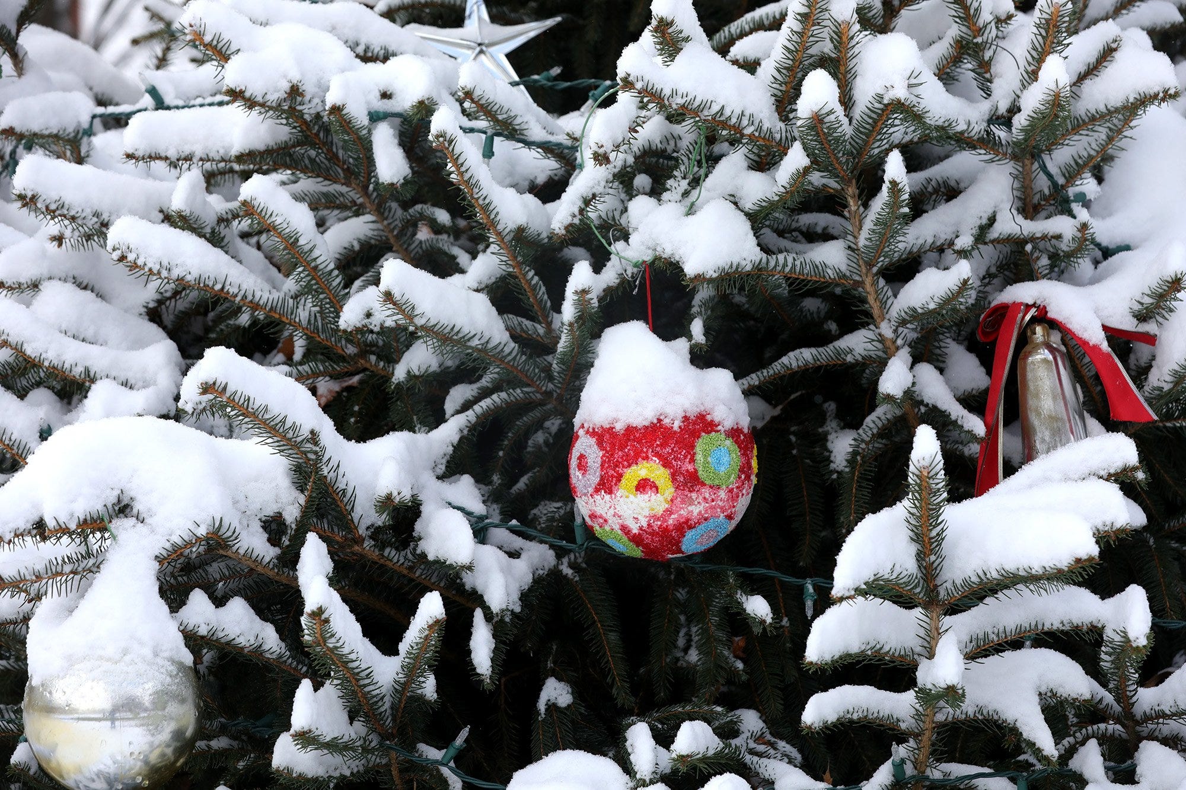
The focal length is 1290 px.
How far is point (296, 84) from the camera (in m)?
0.627
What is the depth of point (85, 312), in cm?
70.0
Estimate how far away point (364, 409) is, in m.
0.716
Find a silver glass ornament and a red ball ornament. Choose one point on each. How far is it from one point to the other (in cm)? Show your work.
Silver glass ornament: pixel (1047, 395), depth ≈ 61.4 cm
Red ball ornament: pixel (660, 447), depth ≈ 56.7 cm
Gap in the image plane ≈ 18.8 cm
Depth gap = 61.4 - 56.7 = 4.7 cm
Straight-line distance = √(gap in the image plane² + depth gap²) = √(18.8² + 4.7²) = 19.4 cm
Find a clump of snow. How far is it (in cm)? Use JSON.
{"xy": [654, 383], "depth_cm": 58.3}
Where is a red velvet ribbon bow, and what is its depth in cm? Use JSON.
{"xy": [1007, 339], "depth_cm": 63.0}
